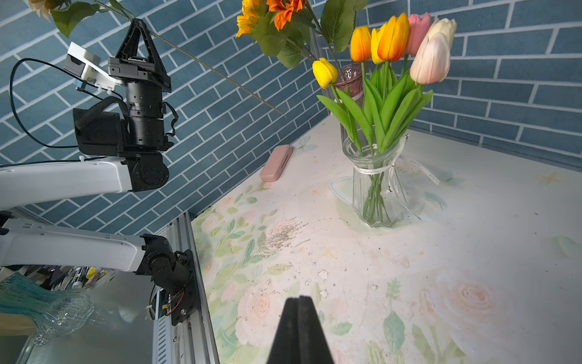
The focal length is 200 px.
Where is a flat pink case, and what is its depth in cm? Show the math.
Pixel: (276, 163)
Opposite edges: (265, 182), (287, 144)
Size in the image = sqrt((287 - 265)**2 + (182 - 144)**2) = 44 px
Actual size ~ 15.9 cm
Depth = focal length * actual size / size in the image = 200 * 15.9 / 44 = 72.3 cm
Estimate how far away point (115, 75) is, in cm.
34.1
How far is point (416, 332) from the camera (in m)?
0.311
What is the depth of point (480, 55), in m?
0.404
